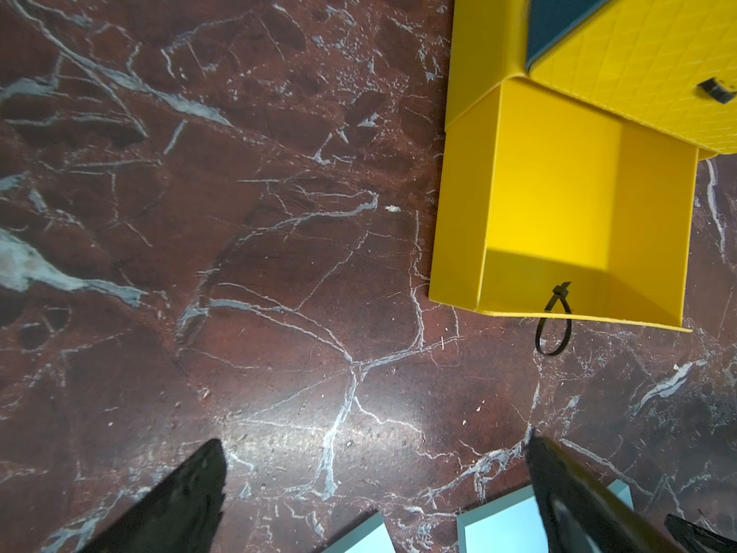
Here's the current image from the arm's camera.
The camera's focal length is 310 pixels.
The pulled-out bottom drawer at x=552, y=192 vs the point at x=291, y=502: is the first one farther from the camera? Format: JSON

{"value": true}

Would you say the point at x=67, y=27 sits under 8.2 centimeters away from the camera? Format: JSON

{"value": false}

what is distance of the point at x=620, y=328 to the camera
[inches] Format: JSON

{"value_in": 11.5}

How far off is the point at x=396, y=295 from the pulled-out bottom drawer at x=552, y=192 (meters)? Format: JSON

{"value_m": 0.162}

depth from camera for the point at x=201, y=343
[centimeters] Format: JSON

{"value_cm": 18.0}

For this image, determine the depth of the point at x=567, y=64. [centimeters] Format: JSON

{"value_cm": 14.3}

